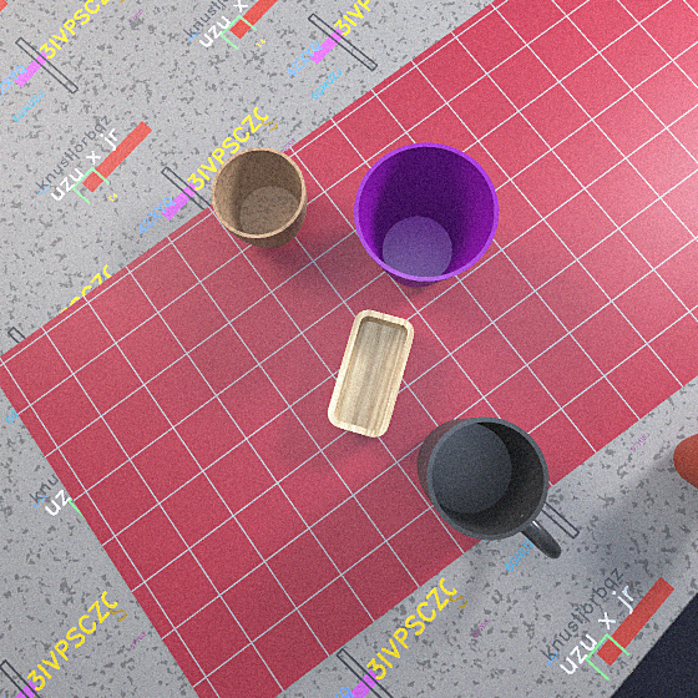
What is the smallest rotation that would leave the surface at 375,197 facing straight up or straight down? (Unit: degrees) 79
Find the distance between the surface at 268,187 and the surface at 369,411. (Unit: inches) 7.8
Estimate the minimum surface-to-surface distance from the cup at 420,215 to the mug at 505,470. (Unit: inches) 3.5
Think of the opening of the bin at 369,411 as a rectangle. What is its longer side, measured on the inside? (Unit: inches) 3.2
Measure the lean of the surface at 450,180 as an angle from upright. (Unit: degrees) 11
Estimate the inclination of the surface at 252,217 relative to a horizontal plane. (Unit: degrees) 0
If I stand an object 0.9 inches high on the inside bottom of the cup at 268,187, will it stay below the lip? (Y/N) Y
